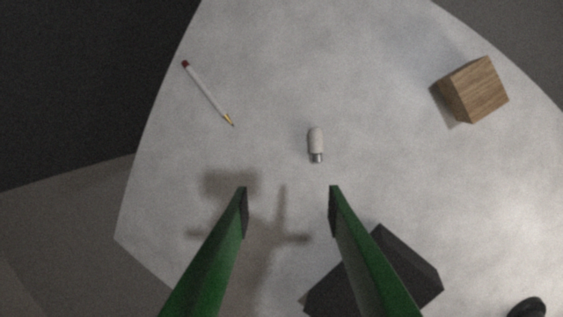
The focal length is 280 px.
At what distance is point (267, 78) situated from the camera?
1.212ft

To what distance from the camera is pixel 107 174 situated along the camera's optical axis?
1699 millimetres

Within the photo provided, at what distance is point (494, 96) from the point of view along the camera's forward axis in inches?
9.74

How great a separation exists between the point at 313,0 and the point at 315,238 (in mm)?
330

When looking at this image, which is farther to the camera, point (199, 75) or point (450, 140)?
point (199, 75)

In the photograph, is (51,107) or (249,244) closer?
(249,244)

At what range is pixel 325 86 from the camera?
353 millimetres

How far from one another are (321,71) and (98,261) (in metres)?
2.483

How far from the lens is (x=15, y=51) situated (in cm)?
31.1

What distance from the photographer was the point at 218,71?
385mm

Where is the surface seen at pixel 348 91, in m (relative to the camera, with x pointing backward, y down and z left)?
(-0.346, -0.086, -0.086)

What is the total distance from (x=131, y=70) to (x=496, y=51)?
0.770 metres

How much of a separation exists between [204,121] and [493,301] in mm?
559

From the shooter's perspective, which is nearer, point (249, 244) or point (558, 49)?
point (249, 244)

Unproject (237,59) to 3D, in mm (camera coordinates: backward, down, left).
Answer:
(-374, -138, 61)

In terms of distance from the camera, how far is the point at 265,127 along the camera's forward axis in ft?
1.258

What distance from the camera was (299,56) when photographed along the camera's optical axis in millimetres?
353
